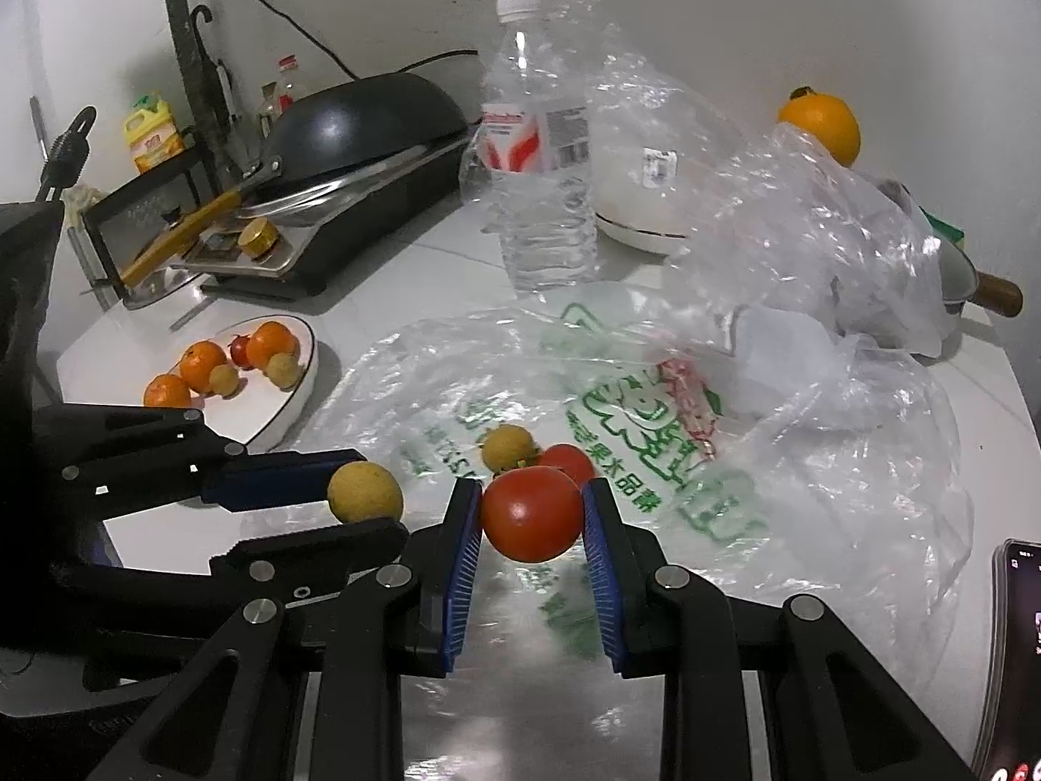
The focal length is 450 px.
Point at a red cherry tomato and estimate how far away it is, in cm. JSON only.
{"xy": [530, 509], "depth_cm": 10.7}
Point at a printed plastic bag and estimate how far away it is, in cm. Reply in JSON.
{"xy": [836, 493], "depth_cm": 17.4}
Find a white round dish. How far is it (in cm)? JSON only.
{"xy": [237, 413], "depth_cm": 28.2}
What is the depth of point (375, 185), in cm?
40.6
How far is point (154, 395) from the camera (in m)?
0.255
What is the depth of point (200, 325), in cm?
42.3
